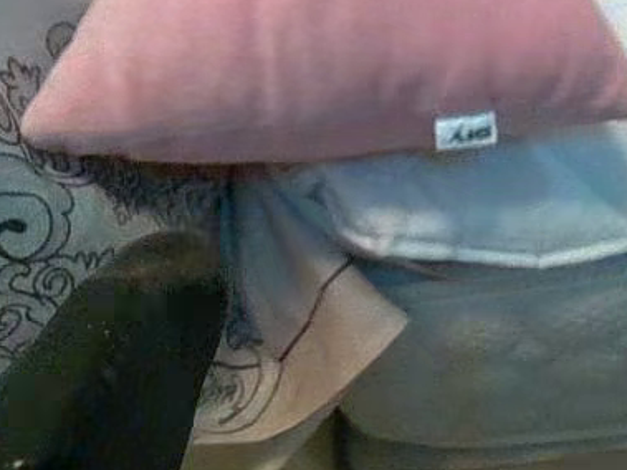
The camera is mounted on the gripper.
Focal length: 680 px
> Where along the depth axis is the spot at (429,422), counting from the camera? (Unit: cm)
55.3
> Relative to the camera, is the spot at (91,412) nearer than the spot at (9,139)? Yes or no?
Yes.
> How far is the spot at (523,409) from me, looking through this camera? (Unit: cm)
52.3
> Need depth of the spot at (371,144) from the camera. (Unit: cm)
33.3
